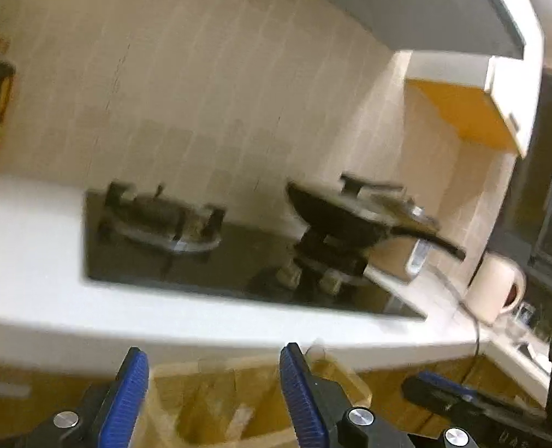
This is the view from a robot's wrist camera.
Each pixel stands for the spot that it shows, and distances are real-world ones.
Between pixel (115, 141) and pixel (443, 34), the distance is 37.9 inches.
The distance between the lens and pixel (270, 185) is 38.3 inches.
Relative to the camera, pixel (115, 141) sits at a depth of 28.2 inches.
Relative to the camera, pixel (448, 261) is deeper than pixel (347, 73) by 15.1 inches.
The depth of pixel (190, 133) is 31.8 inches.
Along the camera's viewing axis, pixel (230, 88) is 32.3 inches out.
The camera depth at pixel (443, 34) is 31.3 inches.
